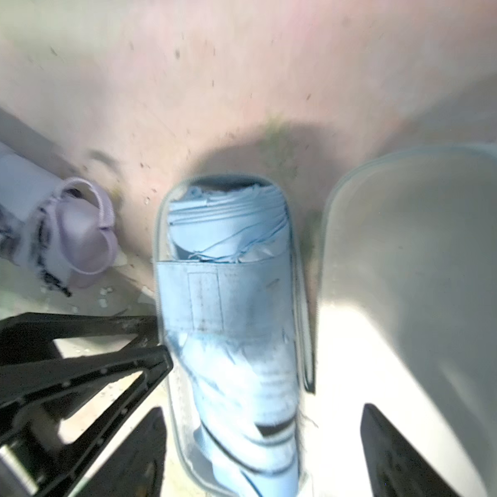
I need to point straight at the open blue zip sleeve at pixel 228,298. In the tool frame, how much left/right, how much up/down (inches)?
0.5 inches left and 0.8 inches up
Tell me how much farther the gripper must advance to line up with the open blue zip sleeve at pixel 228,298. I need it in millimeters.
35 millimeters
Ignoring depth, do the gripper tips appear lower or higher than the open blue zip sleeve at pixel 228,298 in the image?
lower
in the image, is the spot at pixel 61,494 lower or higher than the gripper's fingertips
lower
